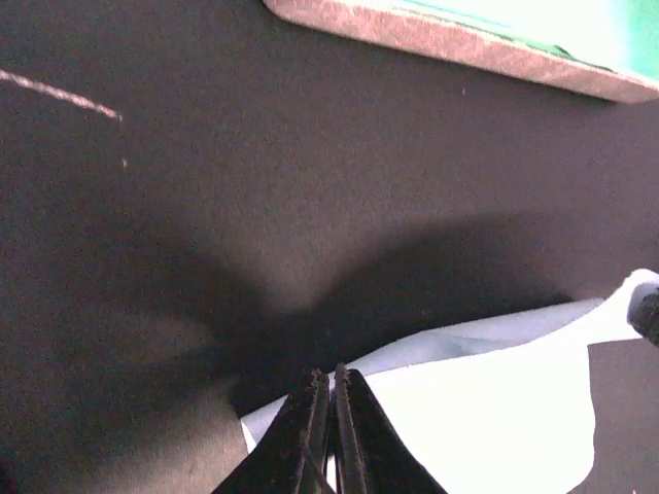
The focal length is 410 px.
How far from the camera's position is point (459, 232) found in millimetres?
134

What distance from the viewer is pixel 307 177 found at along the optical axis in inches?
4.33

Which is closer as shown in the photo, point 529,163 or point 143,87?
point 143,87

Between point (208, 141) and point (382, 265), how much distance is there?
6.0 centimetres

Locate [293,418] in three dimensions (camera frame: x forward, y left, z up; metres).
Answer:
(0.067, 0.006, -0.028)

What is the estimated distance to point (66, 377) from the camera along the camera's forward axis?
0.294 ft

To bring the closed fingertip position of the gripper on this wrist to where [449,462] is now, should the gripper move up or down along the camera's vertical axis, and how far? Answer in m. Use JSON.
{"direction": "down", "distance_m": 0.040}

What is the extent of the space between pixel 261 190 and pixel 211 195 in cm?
1.3

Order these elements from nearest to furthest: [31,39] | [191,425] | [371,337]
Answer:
[31,39] → [191,425] → [371,337]

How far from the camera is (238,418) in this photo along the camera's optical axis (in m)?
0.107

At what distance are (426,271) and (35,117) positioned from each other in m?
0.109

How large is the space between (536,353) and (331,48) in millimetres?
124

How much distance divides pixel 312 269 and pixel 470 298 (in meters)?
0.060

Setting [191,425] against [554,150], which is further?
[554,150]

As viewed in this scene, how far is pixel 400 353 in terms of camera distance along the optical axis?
11.8 cm

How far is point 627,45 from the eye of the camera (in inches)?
6.25

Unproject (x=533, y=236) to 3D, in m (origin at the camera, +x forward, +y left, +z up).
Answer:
(0.150, -0.076, 0.005)

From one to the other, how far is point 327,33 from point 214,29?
3.0 cm

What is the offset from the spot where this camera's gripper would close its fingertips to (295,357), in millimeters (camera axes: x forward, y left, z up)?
(17, 11, 3)

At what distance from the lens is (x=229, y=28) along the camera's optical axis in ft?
0.321

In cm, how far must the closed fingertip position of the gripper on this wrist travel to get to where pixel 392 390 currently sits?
2.8

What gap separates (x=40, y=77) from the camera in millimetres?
83

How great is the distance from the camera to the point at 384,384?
0.375 ft

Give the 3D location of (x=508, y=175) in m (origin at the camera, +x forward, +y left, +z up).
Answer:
(0.141, -0.062, 0.026)

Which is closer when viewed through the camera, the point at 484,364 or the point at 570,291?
the point at 484,364

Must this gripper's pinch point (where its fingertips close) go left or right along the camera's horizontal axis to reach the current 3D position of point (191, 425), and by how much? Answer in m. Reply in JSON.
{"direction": "left", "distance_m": 0.036}

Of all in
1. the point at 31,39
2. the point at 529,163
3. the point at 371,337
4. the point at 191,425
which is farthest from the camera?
the point at 529,163
